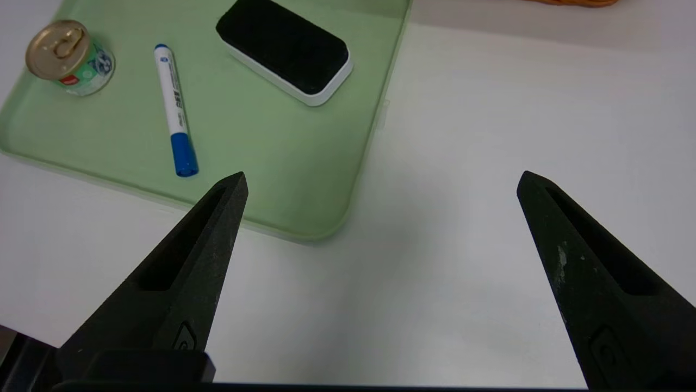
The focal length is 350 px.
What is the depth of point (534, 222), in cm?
10.7
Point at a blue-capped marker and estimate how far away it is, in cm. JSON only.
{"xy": [185, 157], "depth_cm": 30.7}
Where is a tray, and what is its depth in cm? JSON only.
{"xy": [296, 145], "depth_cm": 31.0}
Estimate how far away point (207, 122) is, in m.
0.330
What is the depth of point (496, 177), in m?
0.278
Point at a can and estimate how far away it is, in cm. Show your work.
Location: (68, 59)
Edges: (50, 80), (93, 37)
Apparent span = sqrt((93 - 50)**2 + (80 - 37)**2) = 61 px
Actual span ~ 5.7 cm
Distance = focal length * actual span / apparent span = 350 * 5.7 / 61 = 32.7 cm
